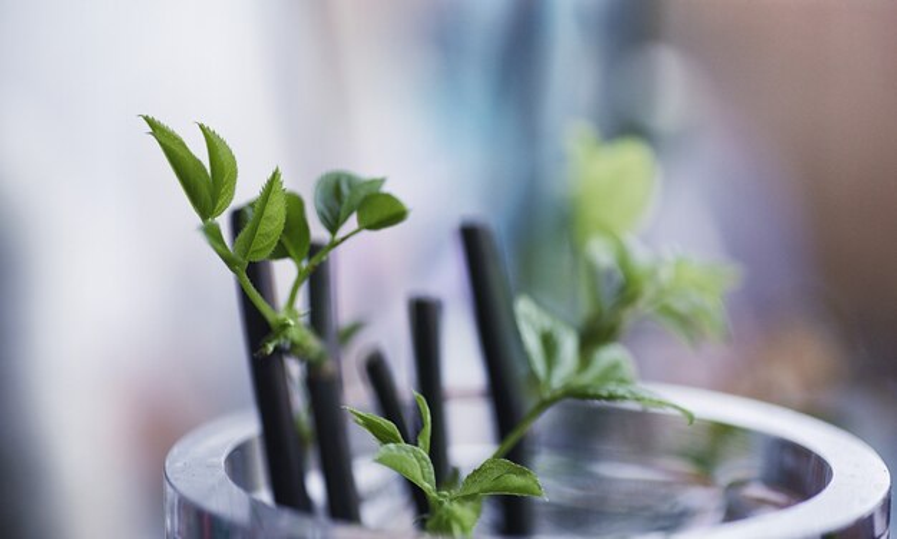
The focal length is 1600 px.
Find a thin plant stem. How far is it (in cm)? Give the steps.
Location: (314, 265)
Edges: (284, 307), (356, 228)
Apparent size = √((356 − 284)² + (307 − 228)²) = 107 px
Actual size ≈ 2.1 cm
Distance = focal length × actual size ÷ apparent size = 1600 × 2.1 ÷ 107 = 31.4 cm
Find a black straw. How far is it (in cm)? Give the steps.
Location: (274, 397)
Edges: (237, 211), (294, 506)
Apparent size = √((294 − 237)² + (506 − 211)²) = 300 px
Actual size ≈ 6.5 cm
Distance = focal length × actual size ÷ apparent size = 1600 × 6.5 ÷ 300 = 34.7 cm
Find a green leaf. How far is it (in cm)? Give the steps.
Location: (628, 397)
Edges: (565, 392), (694, 415)
Apparent size = √((694 − 565)² + (415 − 392)²) = 131 px
Actual size ≈ 2.7 cm
Distance = focal length × actual size ÷ apparent size = 1600 × 2.7 ÷ 131 = 33.0 cm
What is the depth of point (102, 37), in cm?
45.9
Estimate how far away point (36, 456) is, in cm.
44.2
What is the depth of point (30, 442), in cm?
44.0
